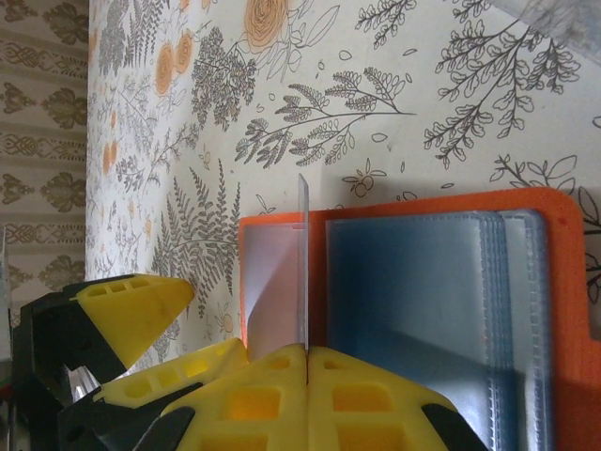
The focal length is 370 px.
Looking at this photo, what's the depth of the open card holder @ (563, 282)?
0.073 m.

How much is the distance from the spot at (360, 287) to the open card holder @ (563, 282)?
0.057 m.

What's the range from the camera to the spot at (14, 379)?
0.151 m.

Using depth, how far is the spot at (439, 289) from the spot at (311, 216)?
0.061 m.

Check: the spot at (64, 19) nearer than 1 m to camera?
Yes.

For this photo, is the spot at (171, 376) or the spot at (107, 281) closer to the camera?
The spot at (171, 376).

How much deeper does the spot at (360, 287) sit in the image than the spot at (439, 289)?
0.024 m.

